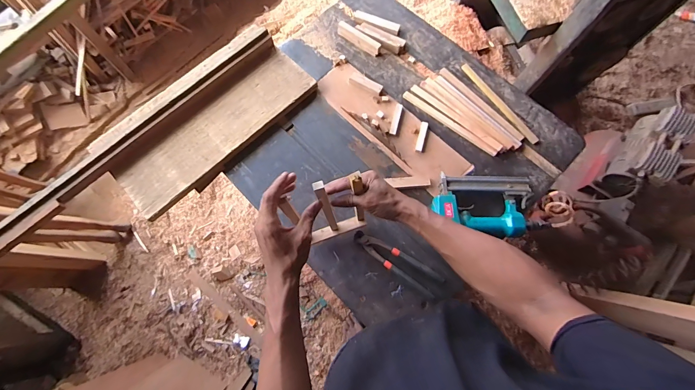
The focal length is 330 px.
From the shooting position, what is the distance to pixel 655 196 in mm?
1473

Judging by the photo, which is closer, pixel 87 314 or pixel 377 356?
pixel 377 356

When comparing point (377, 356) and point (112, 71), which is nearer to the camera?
point (377, 356)

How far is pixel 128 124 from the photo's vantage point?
2.738 feet

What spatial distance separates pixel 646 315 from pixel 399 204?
100.3 cm

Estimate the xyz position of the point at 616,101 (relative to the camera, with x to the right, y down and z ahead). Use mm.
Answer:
(1400, -488, 1732)

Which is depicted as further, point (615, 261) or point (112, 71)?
point (112, 71)

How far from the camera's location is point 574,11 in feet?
3.627

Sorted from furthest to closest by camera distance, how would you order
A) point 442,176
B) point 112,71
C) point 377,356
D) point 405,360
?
point 112,71
point 442,176
point 377,356
point 405,360

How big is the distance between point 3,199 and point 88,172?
1.078m

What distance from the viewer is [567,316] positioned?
39.1cm

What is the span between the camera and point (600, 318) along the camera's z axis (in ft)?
1.139

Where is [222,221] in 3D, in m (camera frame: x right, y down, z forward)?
(-0.570, 0.119, 1.513)

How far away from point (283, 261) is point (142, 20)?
1.865 m

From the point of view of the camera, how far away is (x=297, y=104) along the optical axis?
87.8cm

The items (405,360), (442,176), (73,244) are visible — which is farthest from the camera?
(73,244)

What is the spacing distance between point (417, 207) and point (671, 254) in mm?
1378

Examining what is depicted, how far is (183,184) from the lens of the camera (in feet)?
2.604

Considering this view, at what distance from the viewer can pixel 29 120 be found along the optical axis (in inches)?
63.08

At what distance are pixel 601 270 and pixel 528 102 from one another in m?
0.702

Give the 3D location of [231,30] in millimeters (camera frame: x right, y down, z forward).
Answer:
(-729, -1033, 2079)

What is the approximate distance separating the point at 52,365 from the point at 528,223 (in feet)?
6.477

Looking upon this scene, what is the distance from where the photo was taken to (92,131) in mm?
1723
